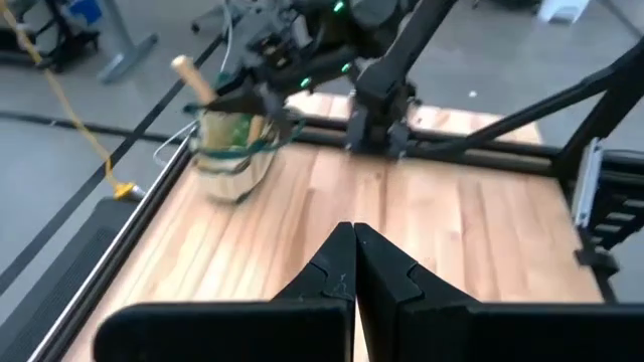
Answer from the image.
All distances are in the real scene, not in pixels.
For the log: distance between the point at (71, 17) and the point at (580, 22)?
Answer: Around 4.45 m, point to point.
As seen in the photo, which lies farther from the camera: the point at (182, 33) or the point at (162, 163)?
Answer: That would be the point at (182, 33).
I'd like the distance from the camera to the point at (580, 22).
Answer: Maybe 3.09 m.
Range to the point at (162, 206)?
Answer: 0.58 m.
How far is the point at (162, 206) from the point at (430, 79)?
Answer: Just about 2.29 m.
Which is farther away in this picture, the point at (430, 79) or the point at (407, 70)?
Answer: My answer is the point at (430, 79).
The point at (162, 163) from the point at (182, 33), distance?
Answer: My estimate is 1.62 m.
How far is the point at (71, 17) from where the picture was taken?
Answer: Roughly 2.49 m from the viewpoint.
